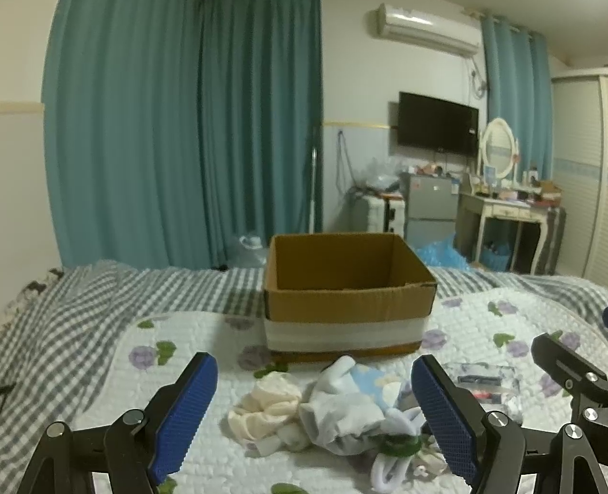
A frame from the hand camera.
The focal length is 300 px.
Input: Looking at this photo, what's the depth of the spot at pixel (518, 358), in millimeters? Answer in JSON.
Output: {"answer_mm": 330}
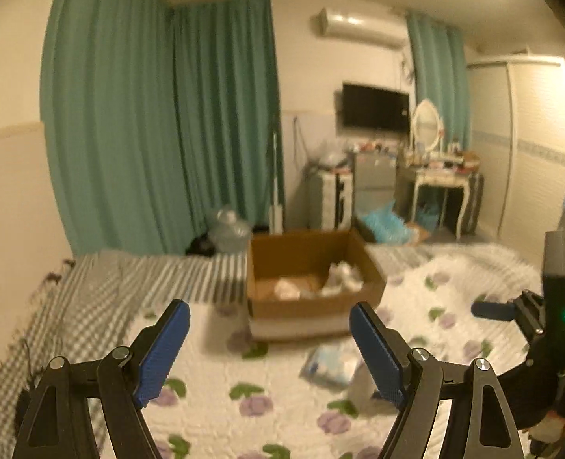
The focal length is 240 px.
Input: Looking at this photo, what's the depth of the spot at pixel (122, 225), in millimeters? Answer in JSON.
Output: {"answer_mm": 1040}
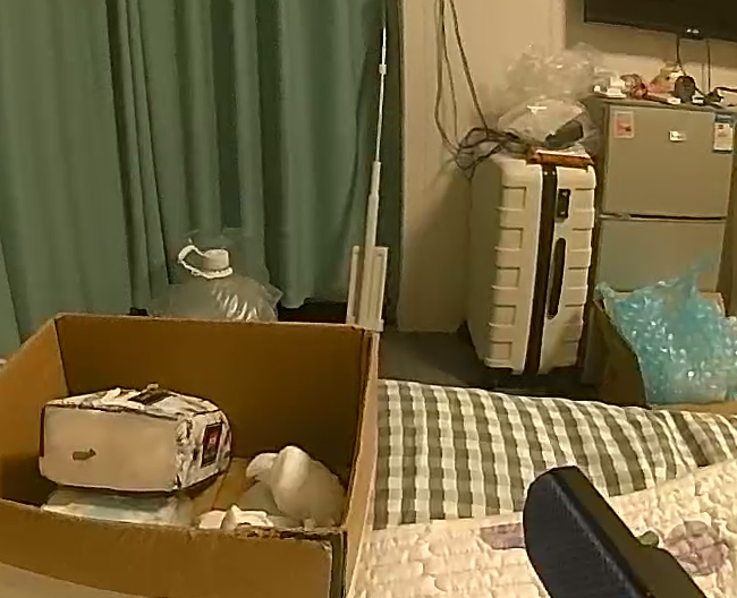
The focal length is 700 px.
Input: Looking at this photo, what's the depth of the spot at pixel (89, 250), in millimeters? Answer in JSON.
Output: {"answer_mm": 1944}
